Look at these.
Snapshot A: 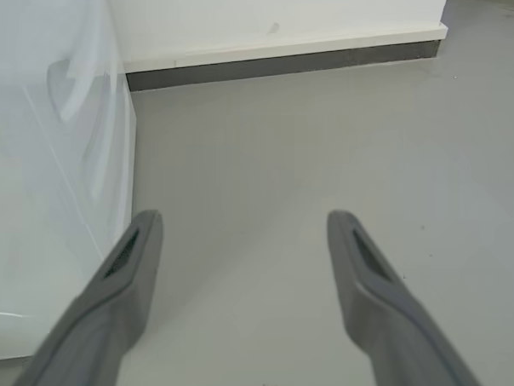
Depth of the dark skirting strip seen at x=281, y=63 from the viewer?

around 95.4 cm

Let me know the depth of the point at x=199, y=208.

around 69.6 cm

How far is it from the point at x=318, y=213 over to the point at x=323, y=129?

around 21.8 cm

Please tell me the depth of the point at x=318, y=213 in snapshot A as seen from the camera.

around 68.2 cm

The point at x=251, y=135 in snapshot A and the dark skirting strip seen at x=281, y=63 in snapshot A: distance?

around 23.1 cm

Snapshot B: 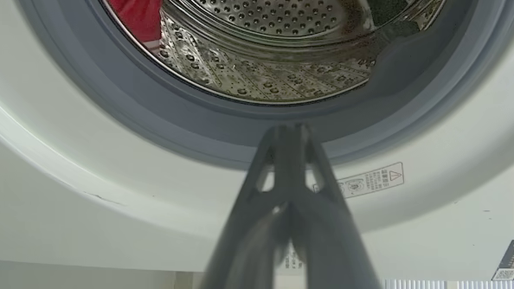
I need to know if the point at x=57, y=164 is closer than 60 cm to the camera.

yep

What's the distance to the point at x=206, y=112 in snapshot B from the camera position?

around 40.6 cm

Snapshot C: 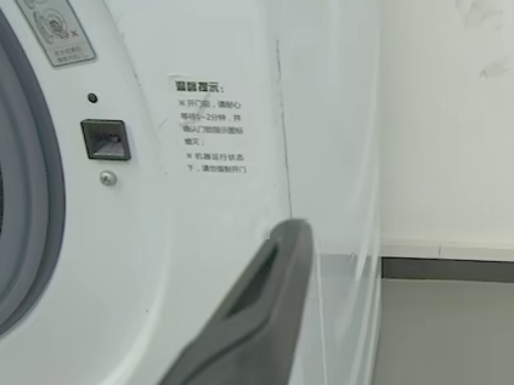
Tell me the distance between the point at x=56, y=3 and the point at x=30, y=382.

around 27.1 cm

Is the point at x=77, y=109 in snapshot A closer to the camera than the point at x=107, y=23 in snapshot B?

nope

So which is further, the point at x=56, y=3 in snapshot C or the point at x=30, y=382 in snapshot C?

the point at x=30, y=382 in snapshot C

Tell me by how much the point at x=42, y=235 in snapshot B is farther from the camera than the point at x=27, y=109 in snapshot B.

around 7.6 cm

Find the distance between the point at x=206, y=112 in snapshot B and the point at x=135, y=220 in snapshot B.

around 11.9 cm

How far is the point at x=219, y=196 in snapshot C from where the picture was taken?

around 33.1 cm

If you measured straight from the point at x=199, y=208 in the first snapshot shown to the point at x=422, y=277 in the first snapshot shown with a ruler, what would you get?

around 35.5 cm

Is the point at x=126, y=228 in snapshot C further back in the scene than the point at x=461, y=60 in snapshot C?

nope

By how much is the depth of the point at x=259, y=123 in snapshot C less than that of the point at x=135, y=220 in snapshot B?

10.6 cm

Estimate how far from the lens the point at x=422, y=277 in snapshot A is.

around 59.5 cm

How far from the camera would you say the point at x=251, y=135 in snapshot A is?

around 82.5 cm

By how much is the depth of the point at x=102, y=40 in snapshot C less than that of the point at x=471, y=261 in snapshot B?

5.7 cm

